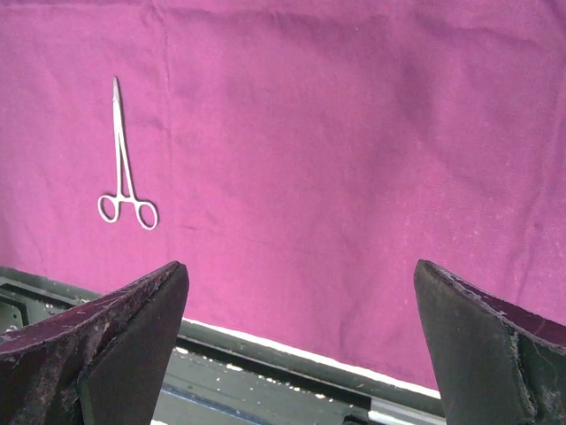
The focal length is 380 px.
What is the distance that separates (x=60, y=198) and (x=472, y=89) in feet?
1.33

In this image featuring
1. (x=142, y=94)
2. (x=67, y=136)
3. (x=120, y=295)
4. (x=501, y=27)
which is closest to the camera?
(x=120, y=295)

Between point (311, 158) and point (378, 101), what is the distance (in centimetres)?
6.7

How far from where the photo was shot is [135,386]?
0.10 metres

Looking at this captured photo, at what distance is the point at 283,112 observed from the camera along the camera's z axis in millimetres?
302

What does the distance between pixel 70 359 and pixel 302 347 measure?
309 millimetres

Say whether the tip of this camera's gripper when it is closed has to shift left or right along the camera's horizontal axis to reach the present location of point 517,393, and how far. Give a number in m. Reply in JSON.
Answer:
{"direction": "right", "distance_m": 0.041}

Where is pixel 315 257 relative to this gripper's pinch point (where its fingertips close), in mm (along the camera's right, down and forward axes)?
(21, 17, 182)

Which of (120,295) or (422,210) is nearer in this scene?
(120,295)

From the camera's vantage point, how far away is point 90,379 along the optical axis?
0.08 metres

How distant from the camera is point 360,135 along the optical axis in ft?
0.94

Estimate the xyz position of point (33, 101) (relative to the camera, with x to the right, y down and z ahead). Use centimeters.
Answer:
(-24.4, -10.9, 39.1)

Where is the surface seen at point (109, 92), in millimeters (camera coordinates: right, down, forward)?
(-156, -108, 356)

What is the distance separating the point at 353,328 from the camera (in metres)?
0.34

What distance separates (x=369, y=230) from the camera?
0.31 m

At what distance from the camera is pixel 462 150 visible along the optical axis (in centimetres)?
26.3

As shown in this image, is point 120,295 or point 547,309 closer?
point 120,295

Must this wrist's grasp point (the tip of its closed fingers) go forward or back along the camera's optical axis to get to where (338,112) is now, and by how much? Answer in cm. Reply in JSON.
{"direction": "forward", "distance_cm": 13.8}

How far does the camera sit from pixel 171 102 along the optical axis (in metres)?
0.34

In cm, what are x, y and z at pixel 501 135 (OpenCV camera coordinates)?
(15.0, -5.3, 25.1)

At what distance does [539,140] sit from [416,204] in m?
0.09

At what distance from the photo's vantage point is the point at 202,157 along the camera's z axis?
0.34 m

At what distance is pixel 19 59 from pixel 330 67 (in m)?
0.30

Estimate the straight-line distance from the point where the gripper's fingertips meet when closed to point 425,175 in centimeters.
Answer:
17.0

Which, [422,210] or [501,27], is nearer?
[501,27]

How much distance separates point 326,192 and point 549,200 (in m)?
0.16

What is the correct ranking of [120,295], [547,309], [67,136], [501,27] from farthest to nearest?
[67,136], [547,309], [501,27], [120,295]
